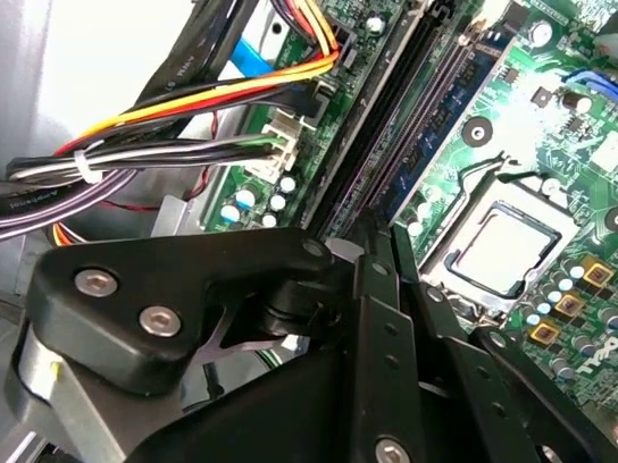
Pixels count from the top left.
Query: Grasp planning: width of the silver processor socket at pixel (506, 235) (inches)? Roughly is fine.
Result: Probably around 2 inches.
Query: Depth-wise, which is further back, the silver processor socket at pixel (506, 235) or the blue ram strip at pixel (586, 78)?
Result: The silver processor socket sits farther back.
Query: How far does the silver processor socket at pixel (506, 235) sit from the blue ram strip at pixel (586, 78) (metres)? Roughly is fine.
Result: It's about 0.07 metres.
